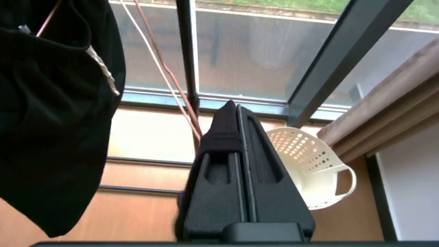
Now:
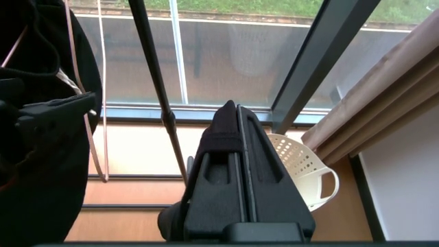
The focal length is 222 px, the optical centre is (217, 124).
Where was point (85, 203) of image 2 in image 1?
[102, 184]
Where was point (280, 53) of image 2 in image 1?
[302, 46]
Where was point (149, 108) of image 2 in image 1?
[164, 95]
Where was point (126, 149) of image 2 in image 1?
[141, 135]
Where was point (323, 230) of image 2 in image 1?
[333, 228]
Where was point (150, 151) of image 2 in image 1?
[164, 138]
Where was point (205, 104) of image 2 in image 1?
[221, 94]
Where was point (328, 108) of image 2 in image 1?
[348, 106]
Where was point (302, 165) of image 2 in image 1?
[317, 160]
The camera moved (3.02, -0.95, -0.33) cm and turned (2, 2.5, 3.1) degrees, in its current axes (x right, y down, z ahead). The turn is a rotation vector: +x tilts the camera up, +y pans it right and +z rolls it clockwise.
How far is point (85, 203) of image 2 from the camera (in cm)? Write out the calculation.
Match in image 1: (102, 184)
Lens distortion: small
With the camera's turn undone = (102, 184) rotated by (-2, -2.5, -3.1) degrees = (92, 201)
Shift in x = 92 - 85 = 7 px, too small to triangulate
Estimated depth ≈ 115.8 cm
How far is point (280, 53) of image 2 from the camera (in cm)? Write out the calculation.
Match in image 1: (302, 46)
Lens distortion: small
With the camera's turn undone = (302, 46) rotated by (-2, -2.5, -3.1) degrees = (286, 52)
Shift in x = 286 - 280 = 6 px, too small to triangulate
Estimated depth ≈ 103.3 cm
